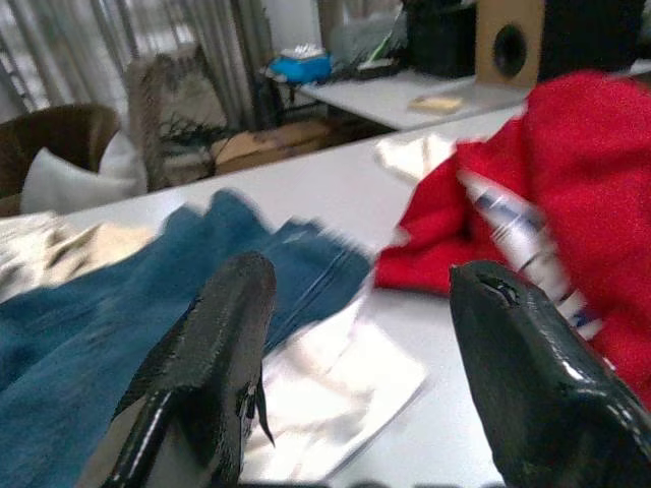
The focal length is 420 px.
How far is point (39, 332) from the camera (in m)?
0.358
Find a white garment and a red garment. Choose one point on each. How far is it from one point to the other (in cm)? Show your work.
White garment: at (338, 380), depth ≈ 28.1 cm
Red garment: at (575, 157), depth ≈ 28.6 cm
Gap across the image ≈ 22.6 cm
Depth gap = 28.6 - 28.1 = 0.5 cm
Total distance = √(gap across the image² + depth gap²) = √(22.6² + 0.5²) = 22.6 cm
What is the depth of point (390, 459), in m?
0.245
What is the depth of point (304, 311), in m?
0.322
